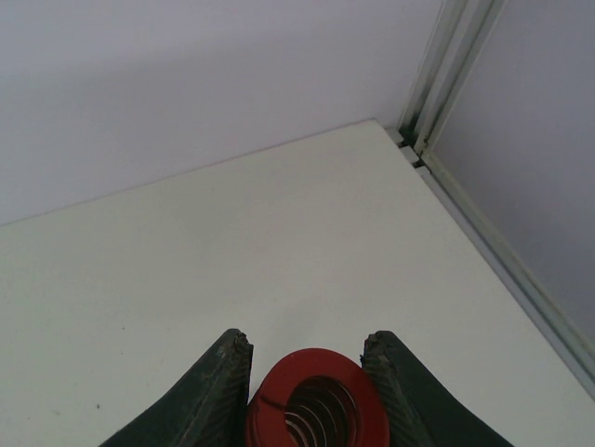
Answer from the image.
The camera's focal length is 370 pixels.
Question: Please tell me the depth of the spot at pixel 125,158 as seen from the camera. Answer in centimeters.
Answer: The camera is 28.9 centimeters from the spot at pixel 125,158.

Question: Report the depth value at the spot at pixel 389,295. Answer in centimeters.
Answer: The camera is 28.2 centimeters from the spot at pixel 389,295.

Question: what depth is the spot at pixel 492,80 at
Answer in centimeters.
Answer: It's about 31.0 centimeters away.

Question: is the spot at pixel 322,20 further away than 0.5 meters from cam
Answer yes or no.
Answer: no

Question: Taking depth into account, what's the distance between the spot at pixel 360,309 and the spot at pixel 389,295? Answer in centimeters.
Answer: Somewhere around 2.6 centimeters.

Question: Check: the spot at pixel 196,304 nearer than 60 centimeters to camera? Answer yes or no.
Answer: yes

